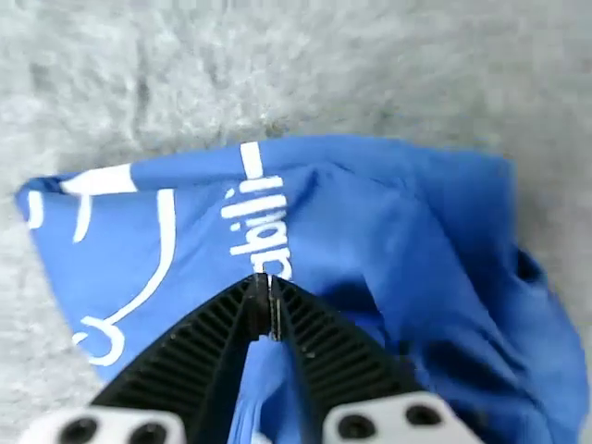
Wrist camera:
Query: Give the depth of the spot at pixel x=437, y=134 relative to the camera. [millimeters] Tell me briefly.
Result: The spot at pixel x=437, y=134 lies at roughly 138 mm from the camera.
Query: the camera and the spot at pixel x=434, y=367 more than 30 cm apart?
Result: No.
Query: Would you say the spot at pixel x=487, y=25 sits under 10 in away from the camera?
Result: Yes.
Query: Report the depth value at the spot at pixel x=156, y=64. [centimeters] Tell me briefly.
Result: The distance between the lens and the spot at pixel x=156, y=64 is 13 cm.
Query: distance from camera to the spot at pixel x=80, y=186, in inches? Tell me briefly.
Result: From the lens, the spot at pixel x=80, y=186 is about 6 in away.
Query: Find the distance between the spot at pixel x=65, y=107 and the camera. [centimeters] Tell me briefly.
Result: The camera is separated from the spot at pixel x=65, y=107 by 14 cm.
